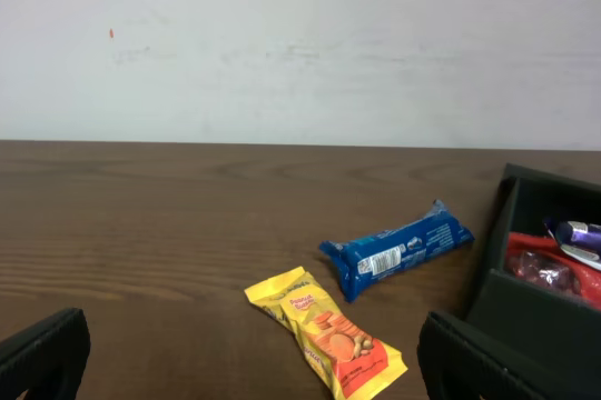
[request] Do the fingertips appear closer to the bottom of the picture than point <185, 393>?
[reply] No.
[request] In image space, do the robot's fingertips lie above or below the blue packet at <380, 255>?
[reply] Below.
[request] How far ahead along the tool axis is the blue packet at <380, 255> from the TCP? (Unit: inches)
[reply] 7.5
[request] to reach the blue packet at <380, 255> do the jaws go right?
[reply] Yes.
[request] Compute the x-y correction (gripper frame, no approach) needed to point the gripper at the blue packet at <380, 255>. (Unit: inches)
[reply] 4.5 to the right, then 4.3 down
